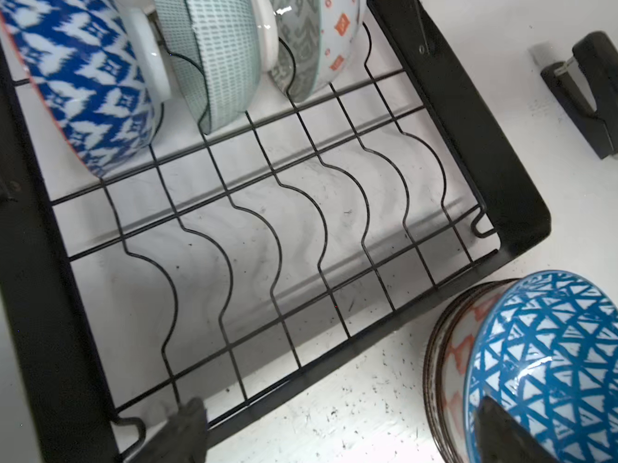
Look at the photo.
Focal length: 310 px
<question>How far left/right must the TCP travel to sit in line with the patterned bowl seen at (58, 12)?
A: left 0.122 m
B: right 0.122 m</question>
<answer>A</answer>
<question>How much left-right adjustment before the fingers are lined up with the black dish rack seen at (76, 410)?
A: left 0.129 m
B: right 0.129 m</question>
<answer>A</answer>
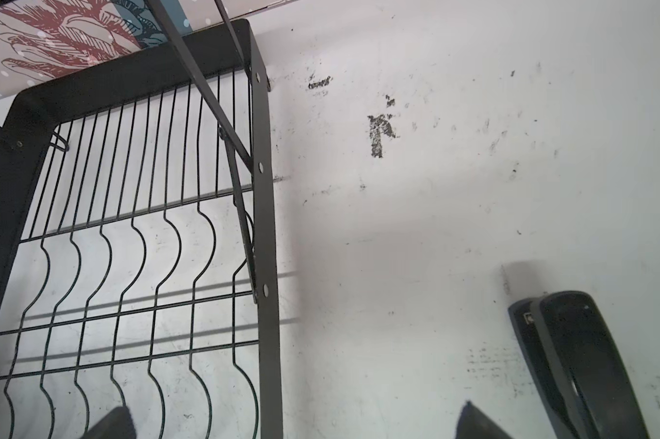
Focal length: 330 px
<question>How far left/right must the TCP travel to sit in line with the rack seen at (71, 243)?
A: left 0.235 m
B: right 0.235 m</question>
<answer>A</answer>
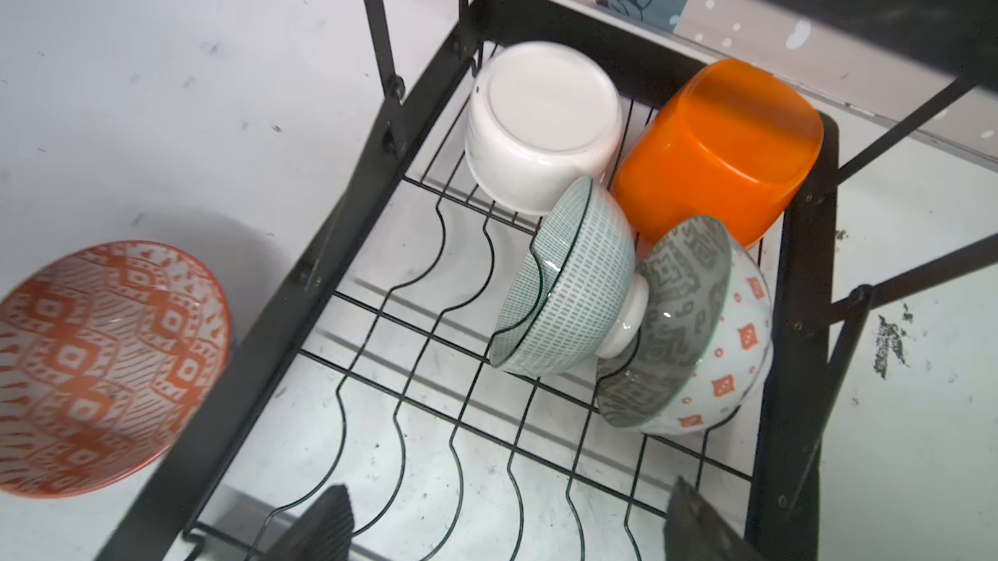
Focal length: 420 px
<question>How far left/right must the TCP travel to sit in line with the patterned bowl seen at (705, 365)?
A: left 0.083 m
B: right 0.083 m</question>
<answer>B</answer>
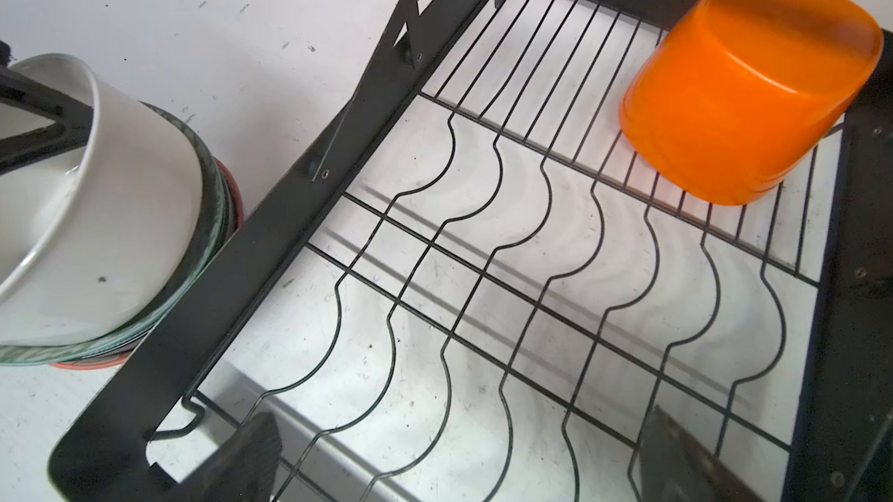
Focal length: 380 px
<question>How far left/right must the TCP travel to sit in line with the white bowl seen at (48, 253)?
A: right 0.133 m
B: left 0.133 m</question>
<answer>B</answer>
